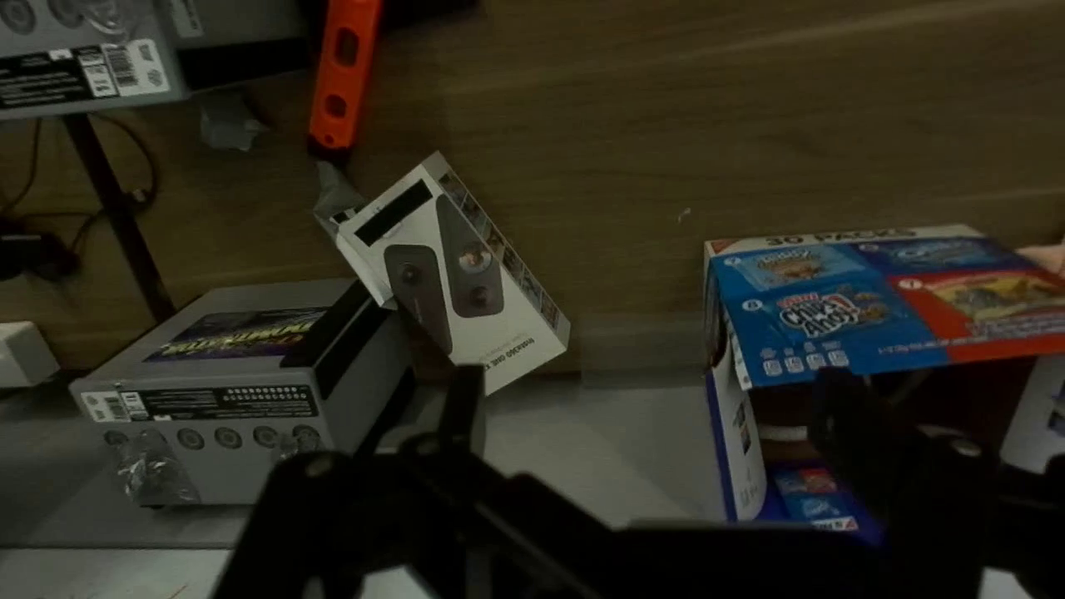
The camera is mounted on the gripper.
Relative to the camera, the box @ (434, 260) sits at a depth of 0.592 m.
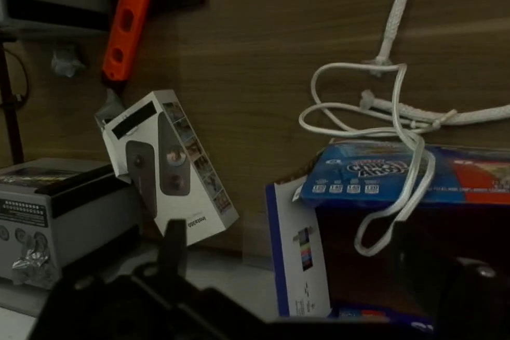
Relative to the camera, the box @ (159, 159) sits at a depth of 0.581 m.
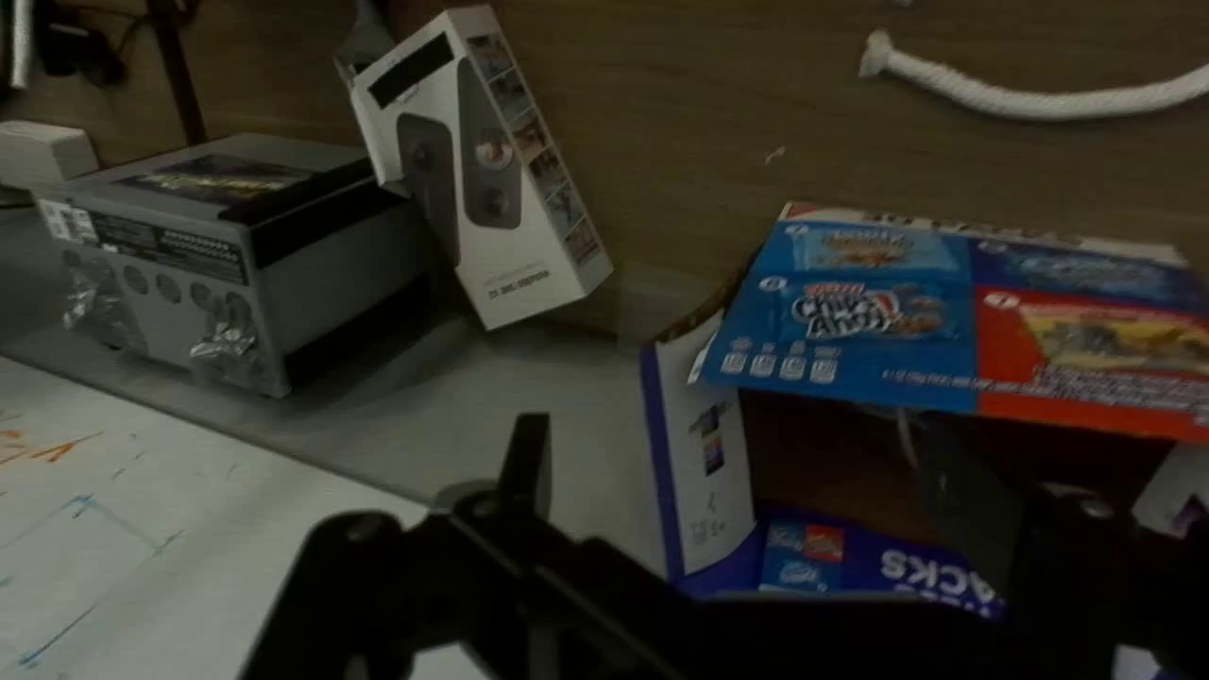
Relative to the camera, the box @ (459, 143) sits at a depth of 0.540 m.
